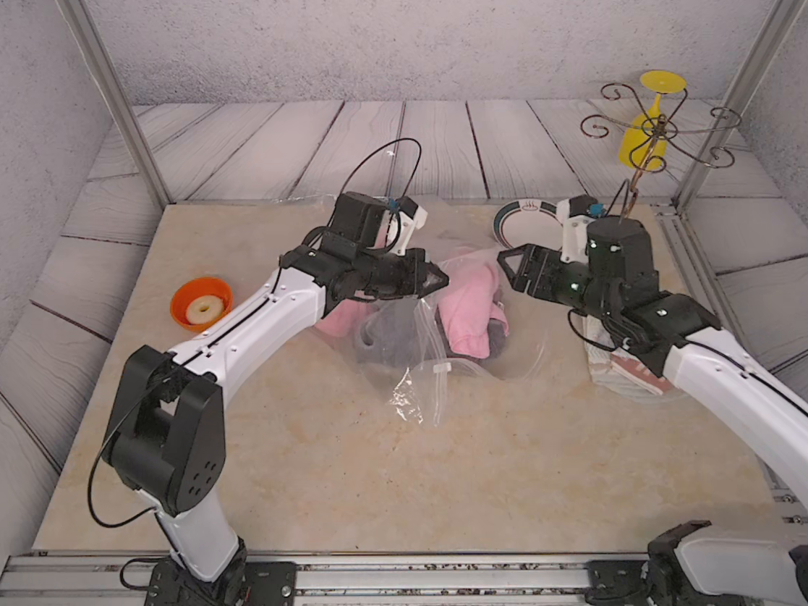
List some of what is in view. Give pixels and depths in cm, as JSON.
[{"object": "yellow plastic goblet", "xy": [645, 144], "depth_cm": 89.9}, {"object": "metal cup stand dark base", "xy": [660, 129], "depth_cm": 90.3}]
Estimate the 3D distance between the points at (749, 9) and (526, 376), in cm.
73.2
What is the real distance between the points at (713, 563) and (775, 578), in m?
0.087
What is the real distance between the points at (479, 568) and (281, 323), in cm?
49.4
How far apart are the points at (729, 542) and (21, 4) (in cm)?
114.8
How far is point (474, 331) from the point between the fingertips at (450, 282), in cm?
10.2
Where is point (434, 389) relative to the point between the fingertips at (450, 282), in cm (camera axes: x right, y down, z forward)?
-2.5, 15.9, -1.4
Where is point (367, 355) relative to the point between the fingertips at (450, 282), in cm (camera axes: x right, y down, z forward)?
-12.8, 11.9, 4.2
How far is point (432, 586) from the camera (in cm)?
76.1
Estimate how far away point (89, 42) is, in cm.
95.2
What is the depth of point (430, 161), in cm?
119.9
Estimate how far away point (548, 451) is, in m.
0.879
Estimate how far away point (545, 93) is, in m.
1.070
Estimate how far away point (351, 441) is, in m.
0.892
